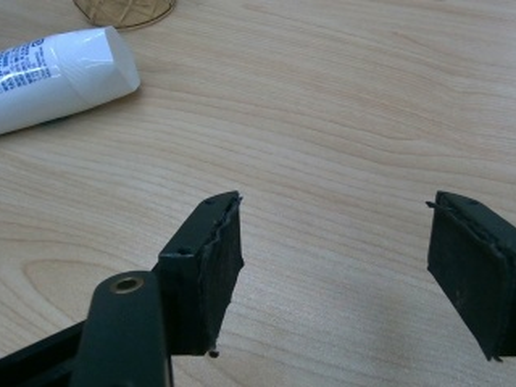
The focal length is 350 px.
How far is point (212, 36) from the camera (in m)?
0.244
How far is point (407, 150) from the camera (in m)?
0.180
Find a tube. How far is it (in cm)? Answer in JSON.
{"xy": [54, 76], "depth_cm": 17.5}
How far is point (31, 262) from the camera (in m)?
0.150
